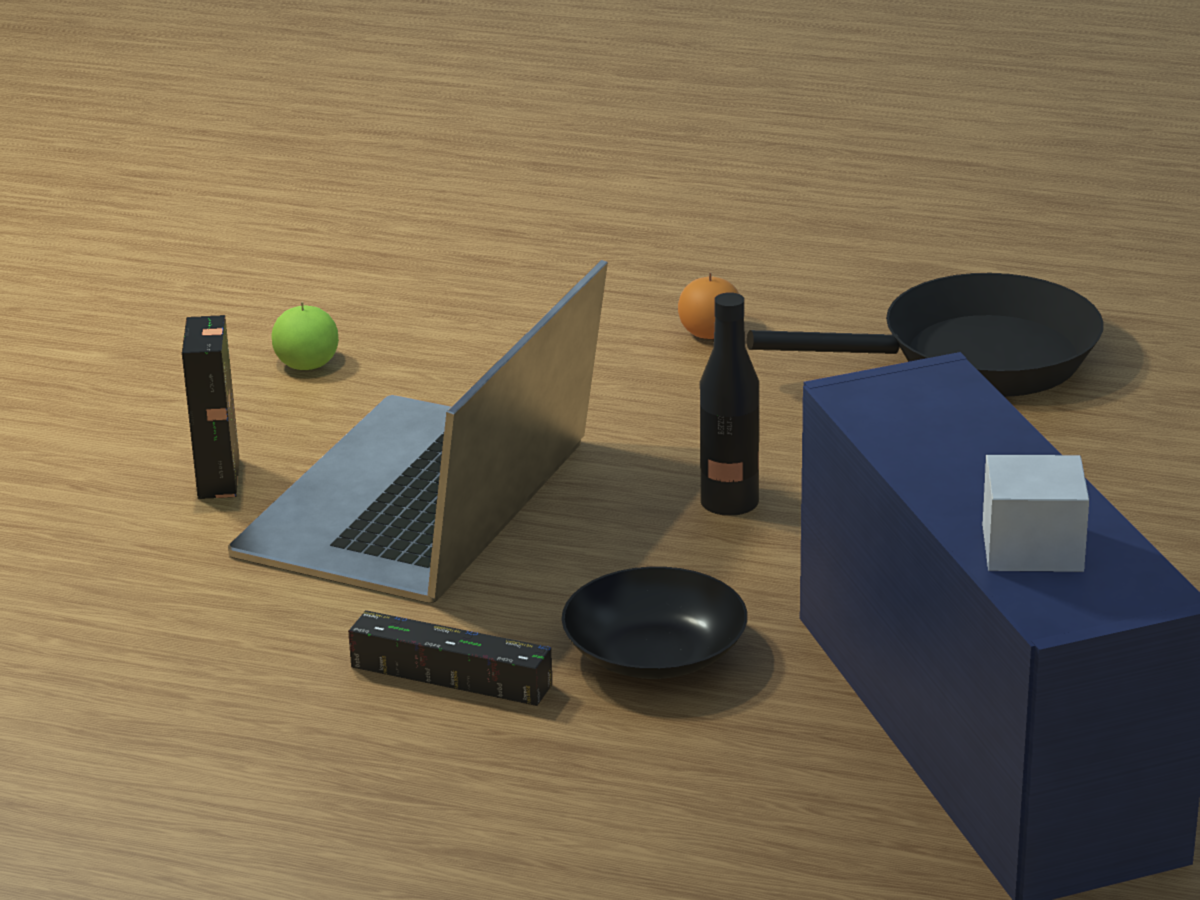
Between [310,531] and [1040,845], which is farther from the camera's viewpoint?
[310,531]

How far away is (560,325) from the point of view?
2.794 meters

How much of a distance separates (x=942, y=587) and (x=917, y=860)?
233mm

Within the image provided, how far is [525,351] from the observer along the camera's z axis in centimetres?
272.2

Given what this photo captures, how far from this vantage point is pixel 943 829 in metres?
2.390

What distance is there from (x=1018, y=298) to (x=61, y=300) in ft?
3.680

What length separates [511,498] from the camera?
2.827 metres

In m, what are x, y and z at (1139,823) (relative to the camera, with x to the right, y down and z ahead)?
(0.443, 0.306, 2.297)

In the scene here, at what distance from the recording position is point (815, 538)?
8.520 ft

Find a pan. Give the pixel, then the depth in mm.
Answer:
(977, 322), 3200 mm

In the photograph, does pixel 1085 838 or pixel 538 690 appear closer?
pixel 1085 838

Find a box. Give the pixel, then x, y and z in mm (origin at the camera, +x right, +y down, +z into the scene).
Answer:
(1035, 513), at (349, 51, 2244)

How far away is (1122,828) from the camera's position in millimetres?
2293

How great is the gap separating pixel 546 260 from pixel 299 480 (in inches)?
23.27

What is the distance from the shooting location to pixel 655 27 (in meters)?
4.039

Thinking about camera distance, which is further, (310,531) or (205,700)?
(310,531)

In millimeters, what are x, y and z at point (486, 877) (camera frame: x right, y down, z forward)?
(-95, 358, 2348)

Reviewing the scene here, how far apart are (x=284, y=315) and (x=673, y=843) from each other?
977 mm

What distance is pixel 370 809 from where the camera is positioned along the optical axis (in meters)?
2.434
